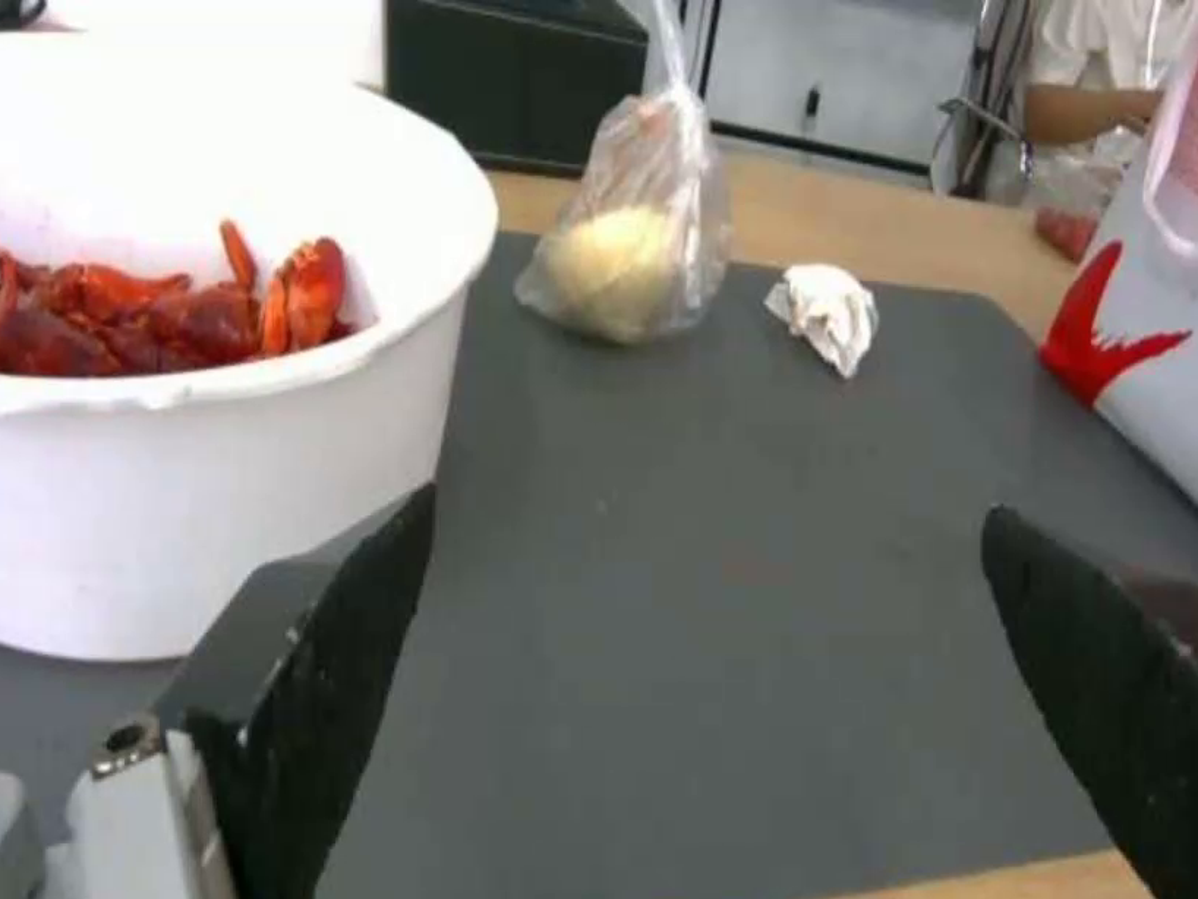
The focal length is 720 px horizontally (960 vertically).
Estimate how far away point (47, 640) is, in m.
0.206
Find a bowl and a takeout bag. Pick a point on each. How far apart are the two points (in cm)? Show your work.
Bowl: at (117, 502), depth ≈ 17.7 cm
Takeout bag: at (630, 265), depth ≈ 38.1 cm
Gap in the image plane ≈ 15.9 cm
Depth gap = 38.1 − 17.7 = 20.4 cm
Straight-line distance = √(gap in the image plane² + depth gap²) = √(15.9² + 20.4²) = 25.9 cm
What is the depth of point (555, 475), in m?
0.340
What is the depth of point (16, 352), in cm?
23.5
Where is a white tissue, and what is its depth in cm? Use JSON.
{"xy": [825, 305], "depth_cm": 44.0}
